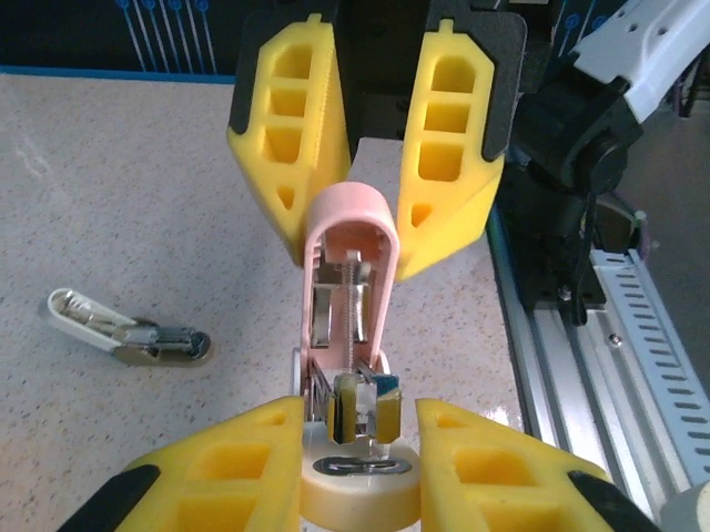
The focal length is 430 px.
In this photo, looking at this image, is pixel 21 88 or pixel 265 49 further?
pixel 21 88

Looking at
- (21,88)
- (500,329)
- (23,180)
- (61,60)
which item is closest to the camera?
(500,329)

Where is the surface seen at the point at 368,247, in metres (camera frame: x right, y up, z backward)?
(0.003, 0.004, -0.102)

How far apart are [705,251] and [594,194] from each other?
0.180m

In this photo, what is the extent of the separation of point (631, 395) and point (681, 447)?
0.134 feet

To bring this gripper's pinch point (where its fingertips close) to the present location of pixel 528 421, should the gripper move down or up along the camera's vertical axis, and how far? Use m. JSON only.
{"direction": "down", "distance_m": 0.075}

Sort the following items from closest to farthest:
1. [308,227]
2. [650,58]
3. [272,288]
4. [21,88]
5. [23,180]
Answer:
1. [308,227]
2. [650,58]
3. [272,288]
4. [23,180]
5. [21,88]

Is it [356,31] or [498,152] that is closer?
[498,152]

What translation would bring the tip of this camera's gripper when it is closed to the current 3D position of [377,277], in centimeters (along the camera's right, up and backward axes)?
(0.4, 3.1, -1.1)

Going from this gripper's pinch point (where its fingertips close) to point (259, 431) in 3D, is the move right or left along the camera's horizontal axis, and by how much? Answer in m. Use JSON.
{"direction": "left", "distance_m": 0.018}

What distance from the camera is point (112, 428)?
0.947 ft

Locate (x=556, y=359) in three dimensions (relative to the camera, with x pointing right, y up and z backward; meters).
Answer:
(0.155, -0.073, -0.331)

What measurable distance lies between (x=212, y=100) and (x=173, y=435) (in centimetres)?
45.9

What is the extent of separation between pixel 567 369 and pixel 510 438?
0.293 m

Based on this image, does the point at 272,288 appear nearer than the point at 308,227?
No

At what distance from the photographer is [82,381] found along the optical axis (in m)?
0.311

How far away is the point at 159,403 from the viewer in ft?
0.986

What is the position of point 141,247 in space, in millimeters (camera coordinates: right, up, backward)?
(-199, 16, -400)

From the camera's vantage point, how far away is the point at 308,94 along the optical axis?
0.375 feet

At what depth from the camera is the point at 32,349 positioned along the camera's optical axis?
12.87 inches

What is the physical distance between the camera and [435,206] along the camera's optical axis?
105mm

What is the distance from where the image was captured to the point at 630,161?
51.1 cm

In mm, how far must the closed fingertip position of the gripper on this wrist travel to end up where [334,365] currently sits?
20

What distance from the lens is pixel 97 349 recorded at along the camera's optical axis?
0.328 meters

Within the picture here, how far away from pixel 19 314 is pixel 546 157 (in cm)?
43.6

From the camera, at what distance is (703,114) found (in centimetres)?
58.4

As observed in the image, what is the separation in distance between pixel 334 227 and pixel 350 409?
0.040 meters
